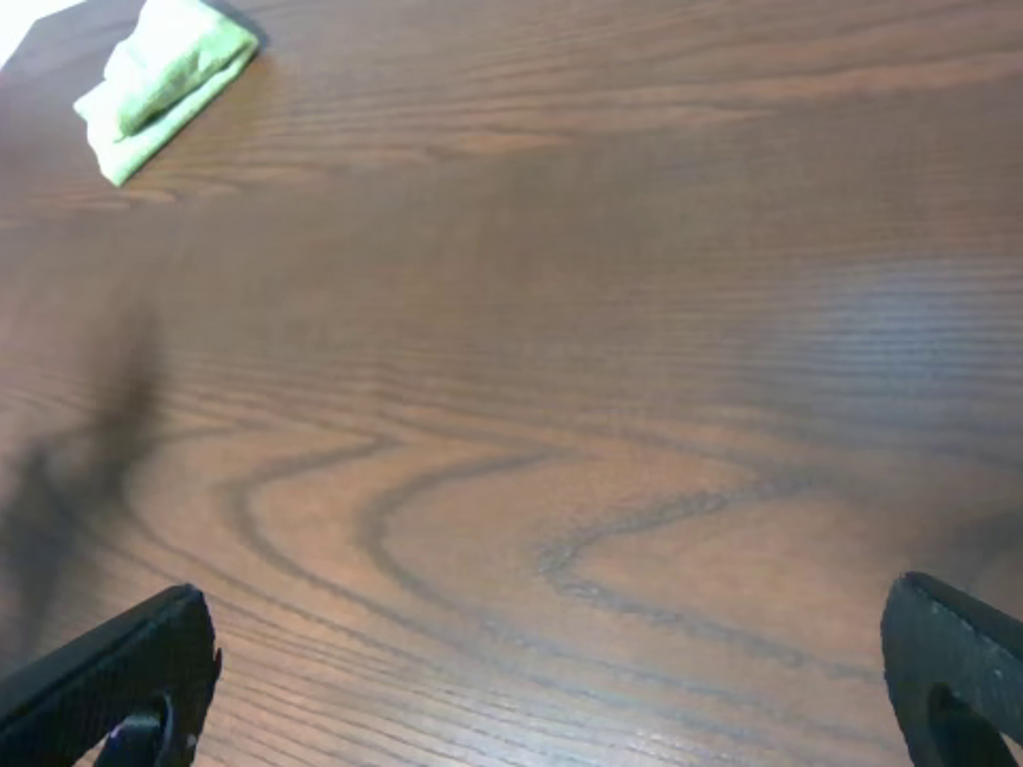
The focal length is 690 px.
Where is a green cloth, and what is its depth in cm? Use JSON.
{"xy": [186, 52], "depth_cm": 54.6}
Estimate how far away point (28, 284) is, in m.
0.577
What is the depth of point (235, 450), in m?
0.386
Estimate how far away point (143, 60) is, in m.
0.552
